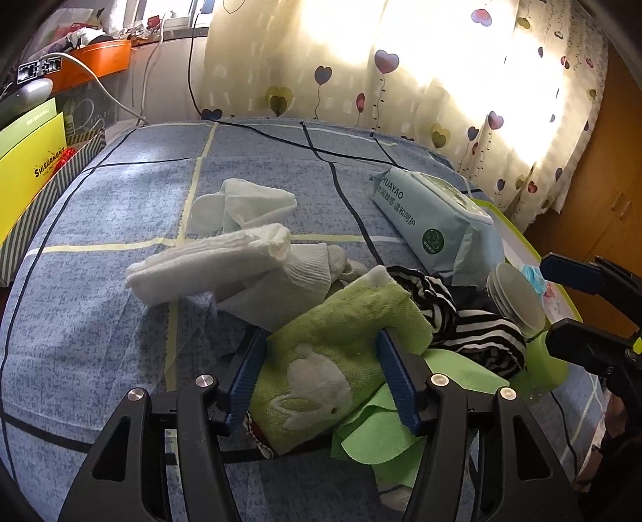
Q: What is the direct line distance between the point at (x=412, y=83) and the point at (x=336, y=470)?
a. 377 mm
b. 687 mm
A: b
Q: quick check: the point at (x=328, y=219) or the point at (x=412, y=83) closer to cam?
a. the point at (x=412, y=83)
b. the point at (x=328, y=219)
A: b
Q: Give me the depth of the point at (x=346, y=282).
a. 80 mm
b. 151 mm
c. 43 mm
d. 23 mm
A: b
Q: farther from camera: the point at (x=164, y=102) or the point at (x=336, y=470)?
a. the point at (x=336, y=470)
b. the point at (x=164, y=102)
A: b
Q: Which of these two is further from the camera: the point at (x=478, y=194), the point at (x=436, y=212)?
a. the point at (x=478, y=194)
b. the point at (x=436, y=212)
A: a
